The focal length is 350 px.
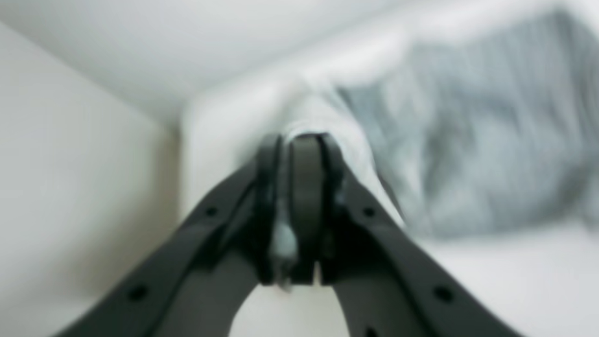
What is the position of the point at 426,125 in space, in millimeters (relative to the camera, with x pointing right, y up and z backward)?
(152, 51, -426)

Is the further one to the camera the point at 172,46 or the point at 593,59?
the point at 172,46

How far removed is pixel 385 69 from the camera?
481 mm

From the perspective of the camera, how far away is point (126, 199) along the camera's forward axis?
605mm

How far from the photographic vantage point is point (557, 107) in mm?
369

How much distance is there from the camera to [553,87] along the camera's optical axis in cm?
37.8

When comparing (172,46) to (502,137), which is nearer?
(502,137)

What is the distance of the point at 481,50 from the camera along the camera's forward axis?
429 mm

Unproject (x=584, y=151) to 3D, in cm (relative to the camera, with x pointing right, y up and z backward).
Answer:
(28.2, 1.6, -34.9)

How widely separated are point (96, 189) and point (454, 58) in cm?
56.6

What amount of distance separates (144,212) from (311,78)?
0.378m

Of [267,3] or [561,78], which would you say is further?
[267,3]

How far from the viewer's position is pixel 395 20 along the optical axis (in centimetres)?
50.4

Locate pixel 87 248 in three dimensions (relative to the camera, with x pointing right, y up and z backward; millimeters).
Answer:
(-328, -124, -535)

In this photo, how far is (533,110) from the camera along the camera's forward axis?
1.245 ft

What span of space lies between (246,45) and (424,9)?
27.5cm

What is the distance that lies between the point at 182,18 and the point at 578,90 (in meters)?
0.521

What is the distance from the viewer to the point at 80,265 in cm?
52.1

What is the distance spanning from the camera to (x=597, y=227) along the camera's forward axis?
12.67 inches

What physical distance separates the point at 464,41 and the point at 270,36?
0.286 metres

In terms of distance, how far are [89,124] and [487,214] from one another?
1.997 feet
